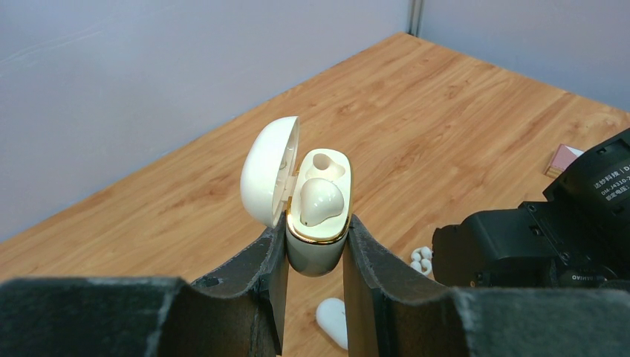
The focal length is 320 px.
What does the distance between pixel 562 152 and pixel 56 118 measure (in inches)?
31.49

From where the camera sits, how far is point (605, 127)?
1.918ft

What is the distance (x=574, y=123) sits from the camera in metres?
0.599

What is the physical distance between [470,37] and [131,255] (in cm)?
88.9

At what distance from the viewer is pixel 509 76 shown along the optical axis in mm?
716

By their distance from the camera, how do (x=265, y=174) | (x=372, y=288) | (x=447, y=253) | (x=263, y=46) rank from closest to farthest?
1. (x=372, y=288)
2. (x=265, y=174)
3. (x=447, y=253)
4. (x=263, y=46)

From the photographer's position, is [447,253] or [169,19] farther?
[169,19]

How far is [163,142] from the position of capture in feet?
2.010

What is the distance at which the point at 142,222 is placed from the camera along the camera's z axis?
52.1 centimetres

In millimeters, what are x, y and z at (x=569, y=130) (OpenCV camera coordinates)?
(459, -94, 586)

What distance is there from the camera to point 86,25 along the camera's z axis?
1.467 ft

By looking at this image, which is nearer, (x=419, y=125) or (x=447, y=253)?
(x=447, y=253)

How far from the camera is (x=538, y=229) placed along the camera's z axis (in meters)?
0.210

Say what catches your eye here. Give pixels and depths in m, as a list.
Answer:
- charging case (315, 255): 0.107 m
- white oval pod (331, 322): 0.372 m
- wooden table (446, 111): 0.649 m
- lid (270, 179): 0.101 m

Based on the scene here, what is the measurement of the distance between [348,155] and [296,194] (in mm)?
478

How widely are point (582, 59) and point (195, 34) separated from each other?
769 mm

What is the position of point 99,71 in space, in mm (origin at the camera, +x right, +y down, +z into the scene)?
(-338, -168, 486)

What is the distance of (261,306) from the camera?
0.205ft
